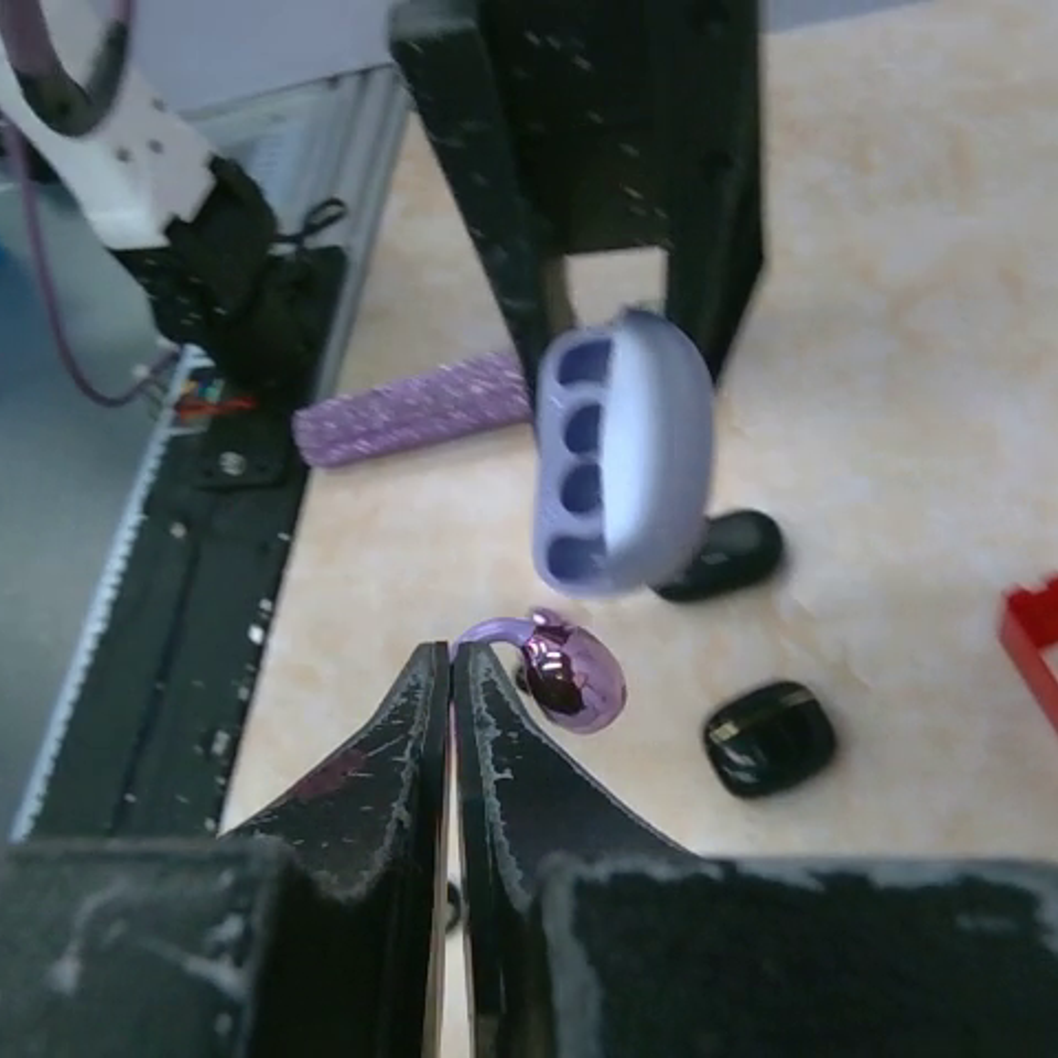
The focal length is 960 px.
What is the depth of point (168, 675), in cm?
54.6
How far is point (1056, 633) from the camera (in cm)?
39.5
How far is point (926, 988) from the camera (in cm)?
3.1
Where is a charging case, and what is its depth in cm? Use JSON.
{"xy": [627, 386], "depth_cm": 20.2}
